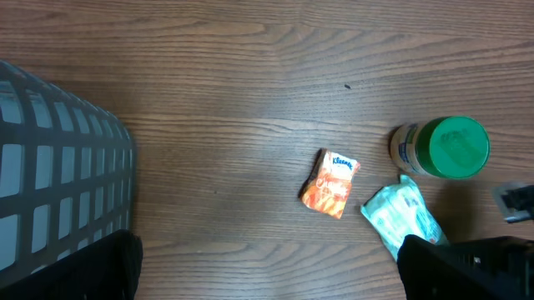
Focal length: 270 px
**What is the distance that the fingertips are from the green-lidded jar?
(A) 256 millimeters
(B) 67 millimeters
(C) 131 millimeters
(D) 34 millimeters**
A

